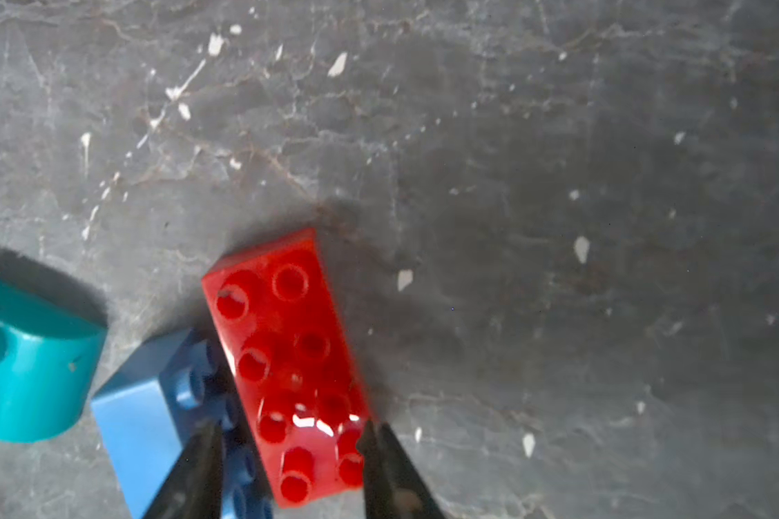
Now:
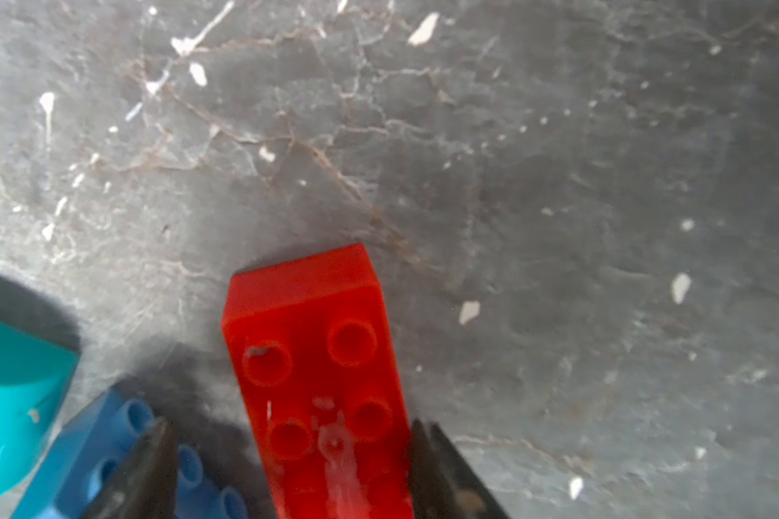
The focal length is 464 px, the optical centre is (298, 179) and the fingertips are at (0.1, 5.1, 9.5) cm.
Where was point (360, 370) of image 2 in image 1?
[302, 309]
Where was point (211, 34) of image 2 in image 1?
[192, 83]
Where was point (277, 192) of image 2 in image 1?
[245, 191]
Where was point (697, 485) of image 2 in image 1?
[646, 441]
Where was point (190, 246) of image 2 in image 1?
[185, 237]
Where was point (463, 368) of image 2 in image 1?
[407, 330]
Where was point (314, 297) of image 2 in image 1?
[266, 256]
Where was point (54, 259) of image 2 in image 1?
[90, 253]
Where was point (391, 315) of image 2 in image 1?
[338, 281]
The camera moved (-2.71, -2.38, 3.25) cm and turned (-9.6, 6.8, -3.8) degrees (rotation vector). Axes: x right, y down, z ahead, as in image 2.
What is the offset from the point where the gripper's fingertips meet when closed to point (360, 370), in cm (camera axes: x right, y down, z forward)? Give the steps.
Match in image 1: (302, 309)
Lens distortion: small
With the camera's turn undone = (302, 309) rotated by (9.6, -6.8, 3.8) degrees = (241, 227)
Parallax in y = 227 - 370 = -143 px
Pixels from centre = 227 - 179 = 48 px
Depth = (focal length × move down - pixels from centre × move ahead) / parallax = (464 × (-2.38) - 48 × 3.25) / (-143) = (-1104.32 - 156) / (-143) = -1260.32 / (-143) = 8.8 cm
Right of the camera ≈ 1.2 cm
Down from the camera ≈ 3.4 cm
Offset = (right, down, depth) - fingertips = (1.2, 3.4, 8.8) - (0.1, 5.1, 9.5) = (1.1, -1.7, -0.7) cm
Between the fingers? no
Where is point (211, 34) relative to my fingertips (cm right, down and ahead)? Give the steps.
Match in image 1: (192, 83)
Lens distortion: small
With the camera's turn undone = (192, 83) rotated by (9.6, -6.8, 3.8) degrees = (135, -17)
Parallax in x = 135 - 211 = -76 px
Pixels from centre = 135 - 298 = -163 px
Depth = (focal length × move right - pixels from centre × move ahead) / parallax = (464 × (-2.71) - (-163) × 3.25) / (-76) = (-1257.44 - (-529.75)) / (-76) = -727.69 / (-76) = 9.6 cm
Right of the camera ≈ -1.8 cm
Down from the camera ≈ -2.8 cm
Offset = (right, down, depth) - fingertips = (-1.8, -2.8, 9.6) - (0.1, 5.1, 9.5) = (-1.9, -7.9, 0.1) cm
Between the fingers? no
